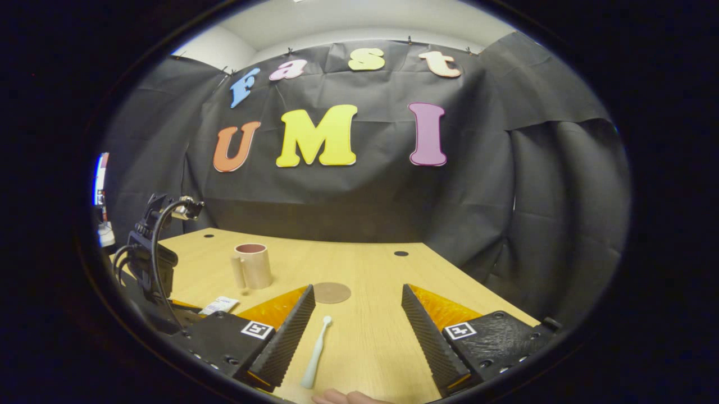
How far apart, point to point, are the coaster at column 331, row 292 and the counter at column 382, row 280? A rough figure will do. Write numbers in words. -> Thirteen centimetres
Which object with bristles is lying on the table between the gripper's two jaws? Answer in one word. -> Toothbrush
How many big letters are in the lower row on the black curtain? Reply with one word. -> Three
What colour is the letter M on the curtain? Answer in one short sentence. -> The letter M is yellow.
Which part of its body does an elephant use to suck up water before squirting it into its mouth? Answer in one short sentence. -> An elephant uses its trunk.
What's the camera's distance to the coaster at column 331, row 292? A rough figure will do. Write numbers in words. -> Thirty-three centimetres
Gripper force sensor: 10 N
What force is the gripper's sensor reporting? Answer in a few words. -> It reads 10 N.
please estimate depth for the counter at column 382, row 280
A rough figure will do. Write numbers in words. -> Thirty-nine centimetres
